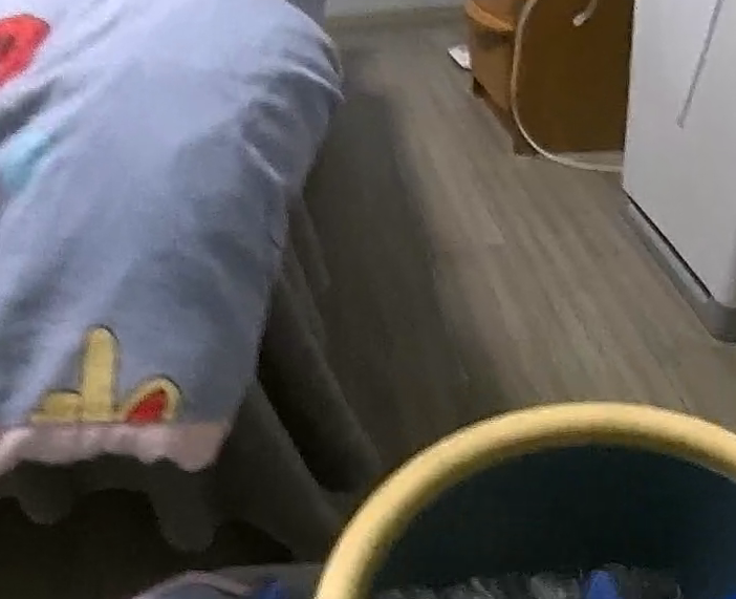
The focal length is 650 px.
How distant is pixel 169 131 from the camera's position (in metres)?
0.270

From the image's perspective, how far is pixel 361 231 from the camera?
108.8cm

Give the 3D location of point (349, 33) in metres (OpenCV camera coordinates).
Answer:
(-0.102, -1.170, 2.660)

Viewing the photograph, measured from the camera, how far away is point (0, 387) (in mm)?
273

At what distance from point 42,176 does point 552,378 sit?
0.612 m

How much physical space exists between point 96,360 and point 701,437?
0.291 meters

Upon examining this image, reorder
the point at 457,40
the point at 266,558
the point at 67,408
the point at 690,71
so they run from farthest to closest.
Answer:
the point at 457,40 > the point at 690,71 > the point at 266,558 > the point at 67,408

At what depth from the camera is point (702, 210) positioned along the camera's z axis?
2.512ft

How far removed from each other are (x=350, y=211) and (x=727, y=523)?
93.1cm

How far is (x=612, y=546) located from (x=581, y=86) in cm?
106.9

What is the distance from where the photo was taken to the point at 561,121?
1.254m

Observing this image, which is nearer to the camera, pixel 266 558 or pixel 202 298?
pixel 202 298

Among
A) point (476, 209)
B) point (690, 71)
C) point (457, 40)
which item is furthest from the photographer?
point (457, 40)

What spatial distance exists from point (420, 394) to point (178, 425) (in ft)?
1.692

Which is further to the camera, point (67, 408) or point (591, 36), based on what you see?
point (591, 36)

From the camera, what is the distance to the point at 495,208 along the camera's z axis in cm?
111.2

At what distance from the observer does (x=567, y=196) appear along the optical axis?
113.4 cm

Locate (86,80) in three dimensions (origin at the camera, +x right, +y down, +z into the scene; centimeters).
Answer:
(-13.9, -11.3, 28.6)

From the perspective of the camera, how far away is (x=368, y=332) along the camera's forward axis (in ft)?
2.788

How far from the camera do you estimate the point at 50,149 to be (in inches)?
10.74

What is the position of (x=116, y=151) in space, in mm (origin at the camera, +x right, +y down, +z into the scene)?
(-110, -68, 266)

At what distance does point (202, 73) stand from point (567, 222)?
86.4 centimetres

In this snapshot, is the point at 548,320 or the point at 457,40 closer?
the point at 548,320
